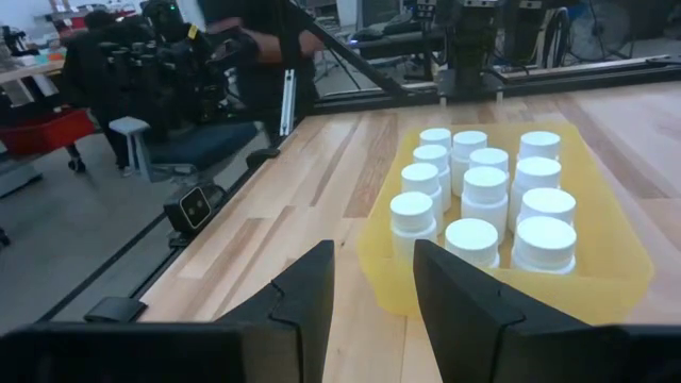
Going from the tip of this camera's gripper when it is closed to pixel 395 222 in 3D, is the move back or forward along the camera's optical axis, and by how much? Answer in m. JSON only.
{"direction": "forward", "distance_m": 0.180}

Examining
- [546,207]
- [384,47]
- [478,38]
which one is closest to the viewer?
[546,207]

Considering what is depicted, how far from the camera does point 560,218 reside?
250 mm

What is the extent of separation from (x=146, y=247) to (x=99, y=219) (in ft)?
2.276

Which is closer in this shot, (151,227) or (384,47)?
(384,47)

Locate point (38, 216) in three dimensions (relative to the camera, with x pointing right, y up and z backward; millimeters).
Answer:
(-2278, -171, -2578)

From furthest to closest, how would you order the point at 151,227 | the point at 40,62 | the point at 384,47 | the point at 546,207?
1. the point at 40,62
2. the point at 151,227
3. the point at 384,47
4. the point at 546,207

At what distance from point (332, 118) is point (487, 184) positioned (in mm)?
504

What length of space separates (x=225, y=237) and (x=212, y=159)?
138.9 cm

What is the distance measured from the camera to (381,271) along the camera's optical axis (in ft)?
0.839

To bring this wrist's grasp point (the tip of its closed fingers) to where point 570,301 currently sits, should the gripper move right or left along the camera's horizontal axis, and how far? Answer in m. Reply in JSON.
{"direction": "right", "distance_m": 0.134}

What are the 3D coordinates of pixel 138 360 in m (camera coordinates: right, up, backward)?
(-0.021, -0.017, -0.036)

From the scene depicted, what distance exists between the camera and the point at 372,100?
75.4cm

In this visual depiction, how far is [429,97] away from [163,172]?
145.0 centimetres

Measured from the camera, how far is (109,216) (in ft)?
7.778

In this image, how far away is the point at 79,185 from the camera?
298.5cm

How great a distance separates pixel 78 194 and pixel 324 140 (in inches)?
119.94

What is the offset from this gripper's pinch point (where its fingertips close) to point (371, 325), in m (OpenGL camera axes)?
(0.014, -0.088, -0.171)

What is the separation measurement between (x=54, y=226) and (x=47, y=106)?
4.167 ft

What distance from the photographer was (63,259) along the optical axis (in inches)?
78.67

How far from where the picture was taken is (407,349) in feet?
0.841

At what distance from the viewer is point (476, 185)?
0.302 m

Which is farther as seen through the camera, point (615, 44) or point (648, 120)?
point (615, 44)

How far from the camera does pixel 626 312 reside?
0.211m

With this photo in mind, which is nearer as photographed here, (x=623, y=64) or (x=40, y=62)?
(x=623, y=64)

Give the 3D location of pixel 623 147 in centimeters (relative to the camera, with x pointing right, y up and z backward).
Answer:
(36.3, 6.0, -44.4)

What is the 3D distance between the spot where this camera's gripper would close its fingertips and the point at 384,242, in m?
0.214
